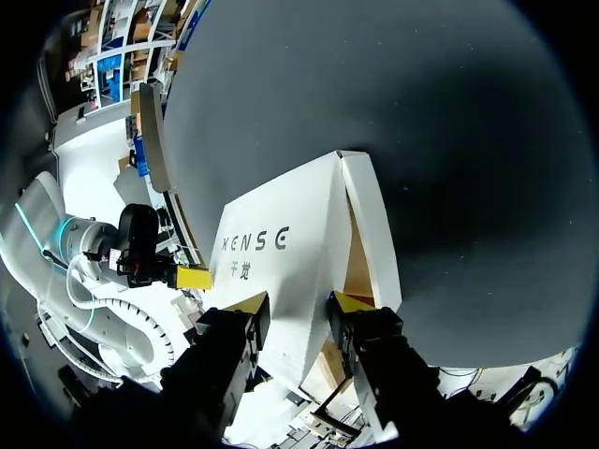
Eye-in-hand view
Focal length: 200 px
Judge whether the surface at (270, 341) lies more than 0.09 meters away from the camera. yes
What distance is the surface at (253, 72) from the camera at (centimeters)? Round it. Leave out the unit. 18
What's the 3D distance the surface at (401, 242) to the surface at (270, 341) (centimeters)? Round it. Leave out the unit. 13
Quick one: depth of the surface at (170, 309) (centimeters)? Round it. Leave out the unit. 249
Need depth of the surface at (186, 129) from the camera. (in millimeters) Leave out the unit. 380
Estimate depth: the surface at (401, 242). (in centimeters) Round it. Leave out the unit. 14
